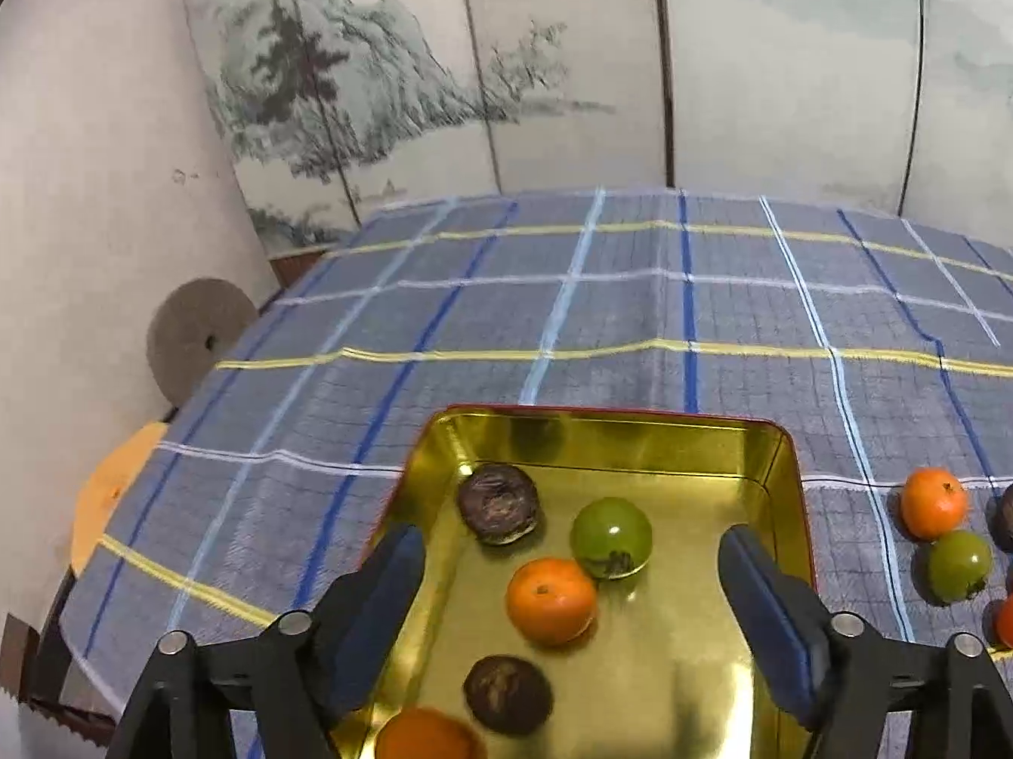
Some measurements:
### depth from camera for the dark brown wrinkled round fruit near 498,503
21.4cm

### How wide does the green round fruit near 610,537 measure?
3.5cm

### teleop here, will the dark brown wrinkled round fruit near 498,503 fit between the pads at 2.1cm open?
no

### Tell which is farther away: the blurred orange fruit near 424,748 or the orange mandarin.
the orange mandarin

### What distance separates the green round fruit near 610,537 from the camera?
18.9cm

